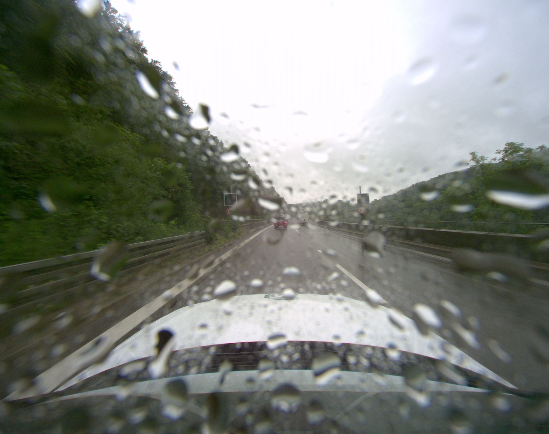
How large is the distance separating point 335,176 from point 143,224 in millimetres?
16118

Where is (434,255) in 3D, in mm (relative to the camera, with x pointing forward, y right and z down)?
(7832, 5952, 1486)

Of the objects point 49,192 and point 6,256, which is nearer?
point 6,256

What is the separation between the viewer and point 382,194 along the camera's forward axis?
60.8 ft

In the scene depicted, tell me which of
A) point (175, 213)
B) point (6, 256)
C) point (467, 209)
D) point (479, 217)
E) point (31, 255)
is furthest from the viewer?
point (479, 217)

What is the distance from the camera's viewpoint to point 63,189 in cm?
666

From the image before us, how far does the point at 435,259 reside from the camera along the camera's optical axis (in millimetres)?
7218

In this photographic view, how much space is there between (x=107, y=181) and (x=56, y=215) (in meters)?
2.30

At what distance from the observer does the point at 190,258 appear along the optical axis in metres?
7.55

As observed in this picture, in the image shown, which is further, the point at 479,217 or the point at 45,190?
the point at 479,217

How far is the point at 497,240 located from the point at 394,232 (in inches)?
248

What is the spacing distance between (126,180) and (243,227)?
34.4 ft

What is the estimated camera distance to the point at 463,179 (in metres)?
15.0

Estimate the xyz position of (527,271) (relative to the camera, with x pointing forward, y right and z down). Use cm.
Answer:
(557, 675, 149)

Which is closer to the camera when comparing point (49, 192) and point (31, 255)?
point (31, 255)

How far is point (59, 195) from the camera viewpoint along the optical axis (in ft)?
21.4

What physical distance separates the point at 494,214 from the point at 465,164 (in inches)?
154

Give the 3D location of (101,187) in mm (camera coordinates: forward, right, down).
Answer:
(7234, -6238, -999)

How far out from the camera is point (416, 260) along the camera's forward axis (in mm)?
7103

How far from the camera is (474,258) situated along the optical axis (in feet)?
23.5

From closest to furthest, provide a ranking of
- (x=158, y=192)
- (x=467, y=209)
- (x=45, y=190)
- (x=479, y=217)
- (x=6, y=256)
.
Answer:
(x=6, y=256) → (x=45, y=190) → (x=158, y=192) → (x=467, y=209) → (x=479, y=217)

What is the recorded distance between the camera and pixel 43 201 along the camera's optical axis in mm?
6047

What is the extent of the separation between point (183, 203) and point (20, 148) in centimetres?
1002
